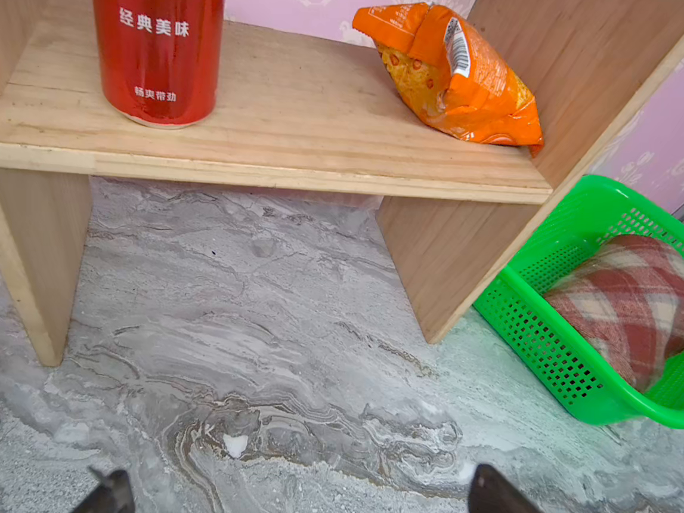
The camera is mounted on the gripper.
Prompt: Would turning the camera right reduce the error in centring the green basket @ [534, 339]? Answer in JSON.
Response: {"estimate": "yes"}

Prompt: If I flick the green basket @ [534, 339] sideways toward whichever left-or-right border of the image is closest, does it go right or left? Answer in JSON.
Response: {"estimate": "right"}

